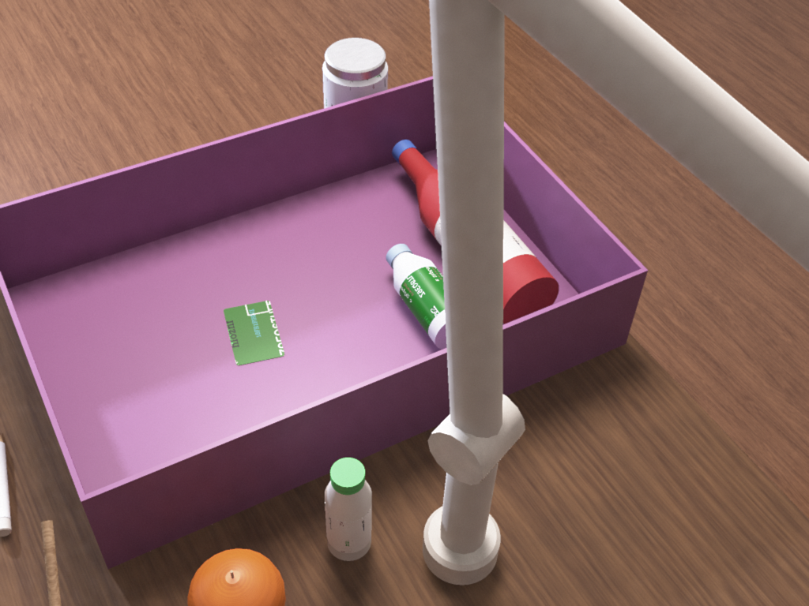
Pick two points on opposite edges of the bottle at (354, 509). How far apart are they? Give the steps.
True span ≈ 4.1 cm
Edge pixels: (325, 509), (371, 509)
Span in the image = 371 − 325 = 46 px
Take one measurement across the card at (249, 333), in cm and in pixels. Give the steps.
True span ≈ 5.4 cm
Edge pixels: (229, 338), (276, 327)
Span in the image = √((276 − 229)² + (338 − 327)²) = 48 px
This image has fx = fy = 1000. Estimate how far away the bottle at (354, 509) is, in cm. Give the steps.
Distance = focal length × true span ÷ span in the image = 1000 × 4.1 ÷ 46 = 89.1 cm
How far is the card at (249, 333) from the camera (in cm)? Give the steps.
Distance = focal length × true span ÷ span in the image = 1000 × 5.4 ÷ 48 = 112.5 cm
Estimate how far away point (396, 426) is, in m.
1.01
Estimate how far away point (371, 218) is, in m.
1.26
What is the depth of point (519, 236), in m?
1.25
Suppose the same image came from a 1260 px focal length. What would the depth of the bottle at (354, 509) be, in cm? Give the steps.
Distance = focal length × true span ÷ span in the image = 1260 × 4.1 ÷ 46 = 112.3 cm
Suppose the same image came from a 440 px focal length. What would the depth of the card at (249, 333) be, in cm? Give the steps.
Distance = focal length × true span ÷ span in the image = 440 × 5.4 ÷ 48 = 49.5 cm
